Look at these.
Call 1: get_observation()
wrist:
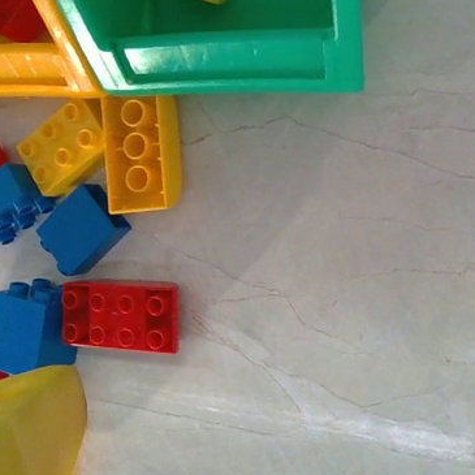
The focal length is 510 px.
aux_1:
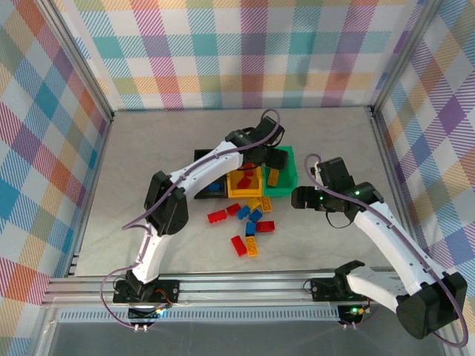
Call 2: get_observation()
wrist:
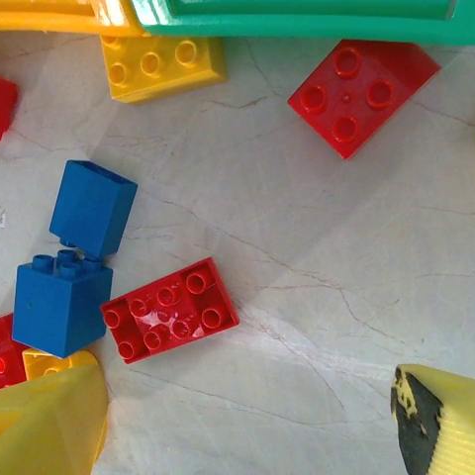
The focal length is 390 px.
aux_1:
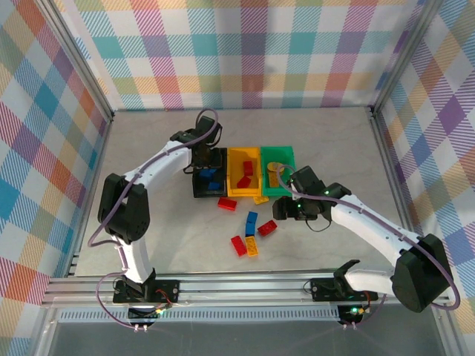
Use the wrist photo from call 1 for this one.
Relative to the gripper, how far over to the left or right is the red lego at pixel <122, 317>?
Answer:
Roughly 3.1 inches left.
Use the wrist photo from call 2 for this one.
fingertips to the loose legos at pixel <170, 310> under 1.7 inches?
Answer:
no
